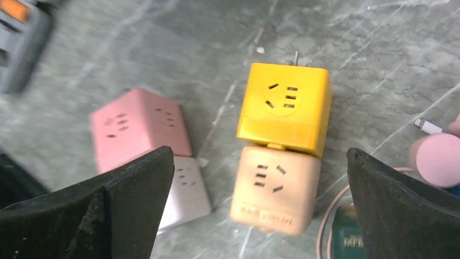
In the photo, the yellow cube-shaped plug at [283, 121] is found to the right of the gripper.
In the pointing direction, the distance still to close between the jaws and the pink cube-shaped plug at [138, 124] is 70 millimetres.
The pink cube-shaped plug at [138, 124] is positioned to the gripper's left.
